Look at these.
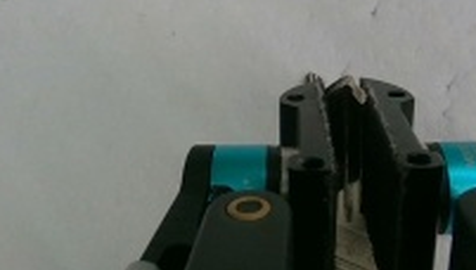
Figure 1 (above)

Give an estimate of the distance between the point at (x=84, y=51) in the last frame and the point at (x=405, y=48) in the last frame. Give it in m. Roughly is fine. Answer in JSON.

{"result_m": 0.09}

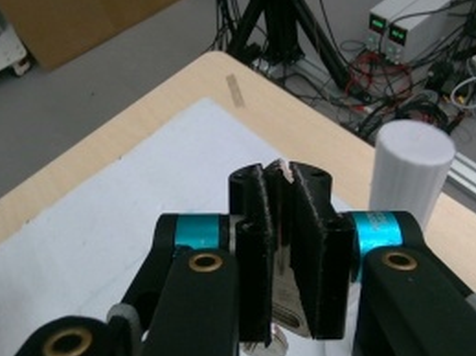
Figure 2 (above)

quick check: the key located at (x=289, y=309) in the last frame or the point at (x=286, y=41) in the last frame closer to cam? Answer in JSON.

{"result": "key located at (x=289, y=309) in the last frame"}

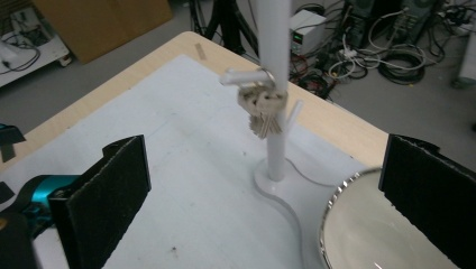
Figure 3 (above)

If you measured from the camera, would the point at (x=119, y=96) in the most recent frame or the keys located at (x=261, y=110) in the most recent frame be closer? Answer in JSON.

{"result": "keys located at (x=261, y=110) in the most recent frame"}

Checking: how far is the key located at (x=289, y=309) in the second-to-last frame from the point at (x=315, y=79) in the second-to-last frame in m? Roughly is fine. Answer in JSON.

{"result_m": 1.43}

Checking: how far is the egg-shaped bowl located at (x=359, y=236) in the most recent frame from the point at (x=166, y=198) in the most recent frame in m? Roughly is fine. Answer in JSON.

{"result_m": 0.24}

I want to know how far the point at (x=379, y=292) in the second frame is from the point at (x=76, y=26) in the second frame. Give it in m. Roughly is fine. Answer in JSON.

{"result_m": 2.00}

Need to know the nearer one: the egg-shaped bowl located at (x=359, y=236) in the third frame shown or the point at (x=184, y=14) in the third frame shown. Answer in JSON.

{"result": "egg-shaped bowl located at (x=359, y=236) in the third frame shown"}

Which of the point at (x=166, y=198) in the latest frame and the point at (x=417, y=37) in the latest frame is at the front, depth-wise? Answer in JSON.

{"result": "point at (x=166, y=198) in the latest frame"}

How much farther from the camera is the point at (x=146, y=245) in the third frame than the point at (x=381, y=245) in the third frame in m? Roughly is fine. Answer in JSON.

{"result_m": 0.05}

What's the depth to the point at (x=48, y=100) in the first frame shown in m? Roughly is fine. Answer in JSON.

{"result_m": 0.15}

